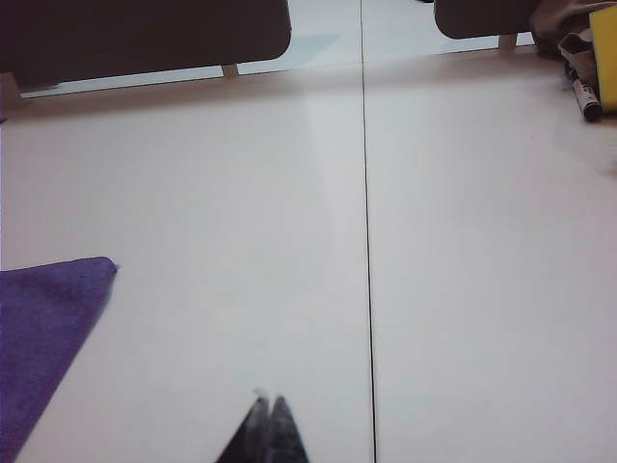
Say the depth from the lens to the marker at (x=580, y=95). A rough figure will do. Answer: approx. 0.46m
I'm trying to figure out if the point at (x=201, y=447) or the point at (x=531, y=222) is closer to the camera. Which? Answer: the point at (x=201, y=447)
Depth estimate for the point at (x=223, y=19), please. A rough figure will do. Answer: approx. 0.60m
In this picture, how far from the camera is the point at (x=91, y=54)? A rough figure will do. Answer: approx. 0.64m
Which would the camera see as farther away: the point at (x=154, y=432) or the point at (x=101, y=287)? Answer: the point at (x=101, y=287)
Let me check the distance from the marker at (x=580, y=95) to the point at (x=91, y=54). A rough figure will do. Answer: approx. 0.64m
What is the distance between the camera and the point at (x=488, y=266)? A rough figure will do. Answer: approx. 0.29m
